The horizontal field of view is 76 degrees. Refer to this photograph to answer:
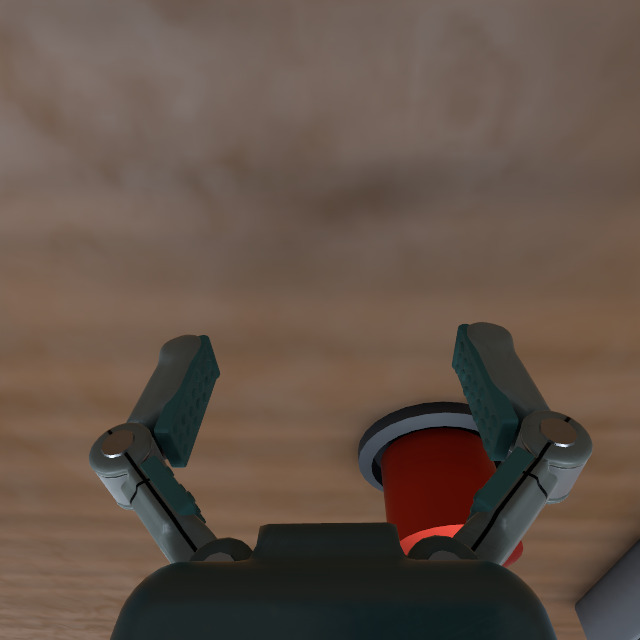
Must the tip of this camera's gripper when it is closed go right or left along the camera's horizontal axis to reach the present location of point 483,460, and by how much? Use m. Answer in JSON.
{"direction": "right", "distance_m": 0.087}

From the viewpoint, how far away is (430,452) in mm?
225

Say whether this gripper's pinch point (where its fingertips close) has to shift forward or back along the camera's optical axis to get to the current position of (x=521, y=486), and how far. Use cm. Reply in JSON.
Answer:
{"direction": "back", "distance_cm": 4.6}

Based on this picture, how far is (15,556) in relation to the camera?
383 mm

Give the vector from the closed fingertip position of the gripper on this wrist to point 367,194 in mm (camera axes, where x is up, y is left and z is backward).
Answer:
(57, -15, -39)

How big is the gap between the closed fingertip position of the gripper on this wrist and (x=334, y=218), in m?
0.067

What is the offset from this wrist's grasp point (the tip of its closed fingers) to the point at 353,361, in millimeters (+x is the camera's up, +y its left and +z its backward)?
(-14, -14, -95)

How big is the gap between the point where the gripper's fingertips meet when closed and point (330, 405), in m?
0.125

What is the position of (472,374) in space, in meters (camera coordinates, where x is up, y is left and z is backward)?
(-0.014, -0.039, -0.103)

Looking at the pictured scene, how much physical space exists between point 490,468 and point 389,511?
61 mm

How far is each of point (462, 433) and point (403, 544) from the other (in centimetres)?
6.9

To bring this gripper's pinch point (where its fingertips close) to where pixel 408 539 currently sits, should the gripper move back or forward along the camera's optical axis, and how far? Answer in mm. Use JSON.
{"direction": "forward", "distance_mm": 82}

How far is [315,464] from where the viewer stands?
0.905 feet

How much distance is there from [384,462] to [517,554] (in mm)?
81

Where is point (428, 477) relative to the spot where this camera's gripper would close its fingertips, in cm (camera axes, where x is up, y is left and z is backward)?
(-7.5, -5.4, -9.5)

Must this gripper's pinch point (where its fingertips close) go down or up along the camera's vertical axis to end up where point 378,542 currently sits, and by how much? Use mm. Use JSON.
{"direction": "down", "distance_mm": 24}

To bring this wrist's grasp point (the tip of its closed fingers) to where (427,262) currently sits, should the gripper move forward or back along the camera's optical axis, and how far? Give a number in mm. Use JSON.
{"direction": "forward", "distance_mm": 57}

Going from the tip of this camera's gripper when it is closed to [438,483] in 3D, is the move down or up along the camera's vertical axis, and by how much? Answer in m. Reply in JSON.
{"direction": "down", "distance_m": 0.077}

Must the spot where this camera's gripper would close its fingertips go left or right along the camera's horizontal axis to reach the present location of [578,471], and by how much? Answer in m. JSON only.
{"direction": "right", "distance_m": 0.047}

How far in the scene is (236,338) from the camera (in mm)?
207
